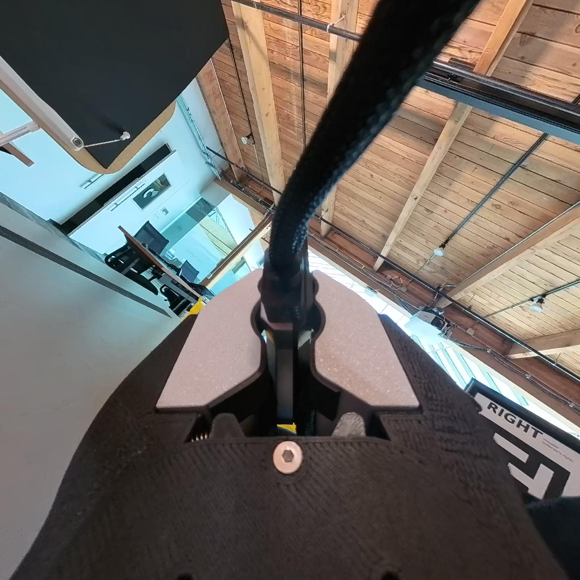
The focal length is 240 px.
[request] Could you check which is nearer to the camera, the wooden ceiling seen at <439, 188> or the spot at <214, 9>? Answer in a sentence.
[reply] In the comparison between the wooden ceiling seen at <439, 188> and the spot at <214, 9>, the closer to the camera is the spot at <214, 9>.
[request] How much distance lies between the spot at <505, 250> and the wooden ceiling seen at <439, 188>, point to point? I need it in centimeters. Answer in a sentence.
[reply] Between the spot at <505, 250> and the wooden ceiling seen at <439, 188>, the distance is 106.6 cm.
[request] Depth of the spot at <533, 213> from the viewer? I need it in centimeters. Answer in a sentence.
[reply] The distance from the camera to the spot at <533, 213> is 236.4 cm.
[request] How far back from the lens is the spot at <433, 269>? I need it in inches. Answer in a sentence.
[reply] The range from the camera to the spot at <433, 269> is 154.4 in.
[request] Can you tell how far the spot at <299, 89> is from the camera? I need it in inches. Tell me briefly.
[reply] The depth of the spot at <299, 89> is 121.9 in.
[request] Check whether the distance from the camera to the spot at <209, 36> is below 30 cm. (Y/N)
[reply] N
